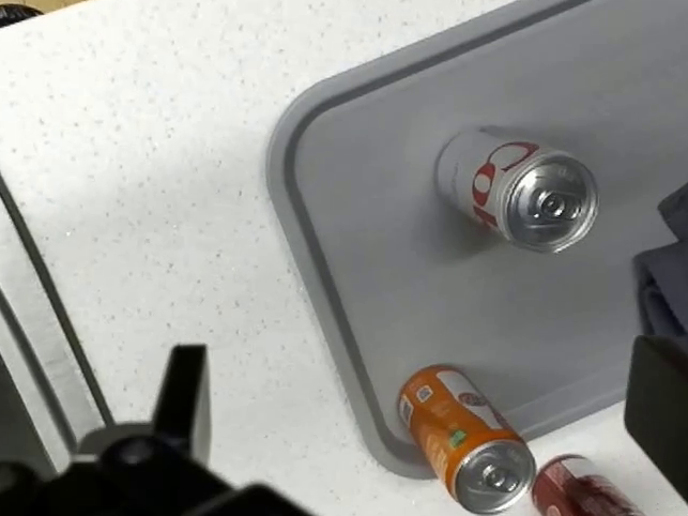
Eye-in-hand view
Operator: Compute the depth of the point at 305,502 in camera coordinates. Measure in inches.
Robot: about 22.9 in
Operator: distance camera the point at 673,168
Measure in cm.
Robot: about 57.4 cm
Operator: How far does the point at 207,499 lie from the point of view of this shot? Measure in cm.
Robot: about 9.8 cm
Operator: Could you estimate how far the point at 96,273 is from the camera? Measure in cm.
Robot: about 49.0 cm
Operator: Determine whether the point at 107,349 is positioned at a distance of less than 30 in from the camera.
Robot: yes
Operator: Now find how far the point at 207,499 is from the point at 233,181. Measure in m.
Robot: about 0.408 m
